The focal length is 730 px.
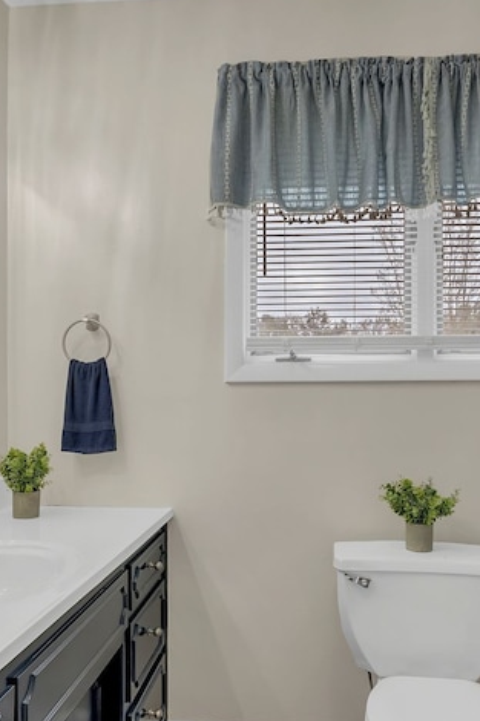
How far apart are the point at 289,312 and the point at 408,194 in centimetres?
54

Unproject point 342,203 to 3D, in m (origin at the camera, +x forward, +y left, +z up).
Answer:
(2.40, -0.34, 0.51)

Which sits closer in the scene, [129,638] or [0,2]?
[129,638]

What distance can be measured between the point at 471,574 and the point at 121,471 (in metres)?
1.18

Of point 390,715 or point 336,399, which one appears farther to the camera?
point 336,399

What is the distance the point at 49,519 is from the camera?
2.26 meters

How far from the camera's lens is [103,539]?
1.93 meters

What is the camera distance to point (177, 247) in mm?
2484

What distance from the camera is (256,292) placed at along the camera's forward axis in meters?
2.49

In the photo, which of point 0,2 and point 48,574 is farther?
point 0,2

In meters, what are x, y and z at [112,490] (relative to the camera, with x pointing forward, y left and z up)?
(2.47, 0.43, -0.45)

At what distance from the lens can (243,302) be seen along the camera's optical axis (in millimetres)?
2463

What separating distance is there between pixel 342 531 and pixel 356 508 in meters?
0.09

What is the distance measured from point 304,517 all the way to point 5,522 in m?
0.95

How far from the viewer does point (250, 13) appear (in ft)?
8.23

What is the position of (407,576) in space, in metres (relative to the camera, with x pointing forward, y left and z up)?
(2.07, -0.49, -0.63)

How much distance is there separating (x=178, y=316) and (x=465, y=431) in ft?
3.37

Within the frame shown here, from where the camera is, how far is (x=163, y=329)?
8.14ft

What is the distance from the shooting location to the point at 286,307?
248cm

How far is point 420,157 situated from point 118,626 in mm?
1697

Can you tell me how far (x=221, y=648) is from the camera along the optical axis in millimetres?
2414
